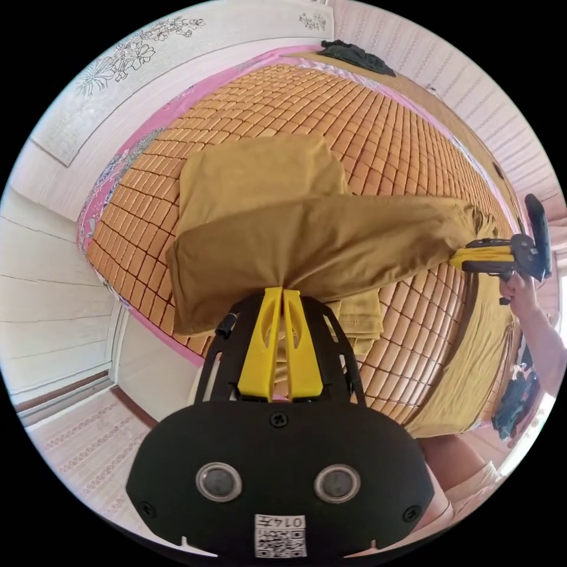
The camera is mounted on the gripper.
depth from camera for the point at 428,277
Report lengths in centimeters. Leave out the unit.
22.3
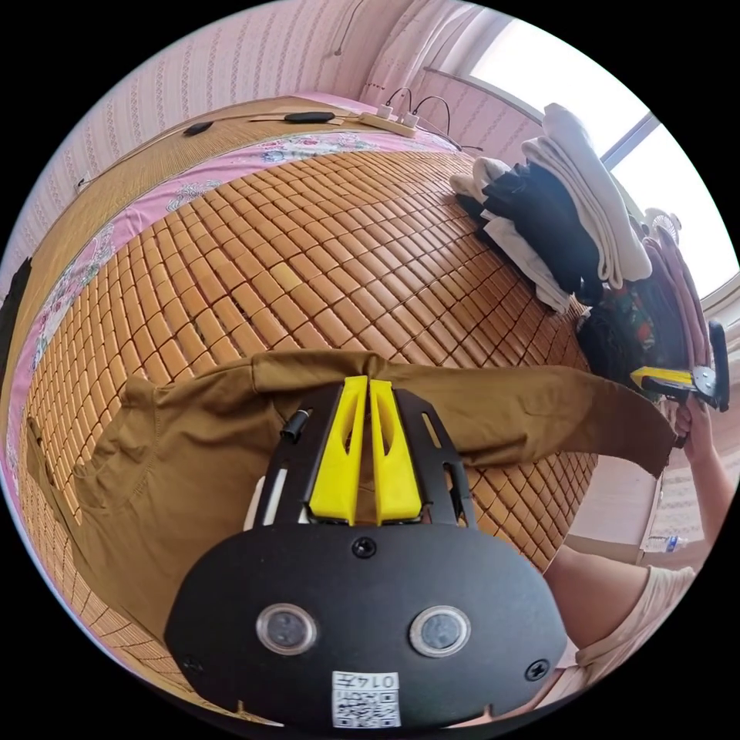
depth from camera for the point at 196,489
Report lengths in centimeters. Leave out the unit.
15.0
